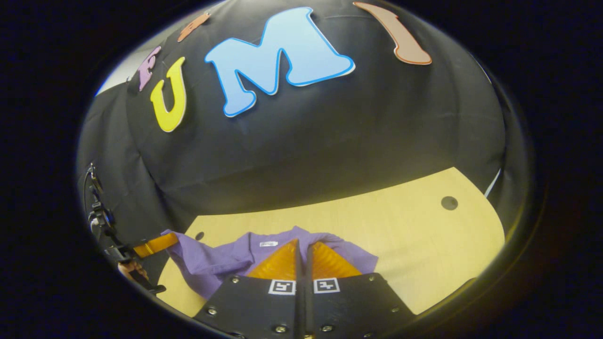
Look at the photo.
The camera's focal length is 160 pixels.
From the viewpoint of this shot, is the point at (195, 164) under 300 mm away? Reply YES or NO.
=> NO
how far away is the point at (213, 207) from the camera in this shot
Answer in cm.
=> Around 56.7 cm.
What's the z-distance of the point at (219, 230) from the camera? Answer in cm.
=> Maybe 44.3 cm.
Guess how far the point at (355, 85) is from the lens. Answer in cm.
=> That's 26.0 cm.
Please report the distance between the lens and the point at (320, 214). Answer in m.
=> 0.395 m or so.
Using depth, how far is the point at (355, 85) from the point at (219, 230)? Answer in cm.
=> ~63.0 cm
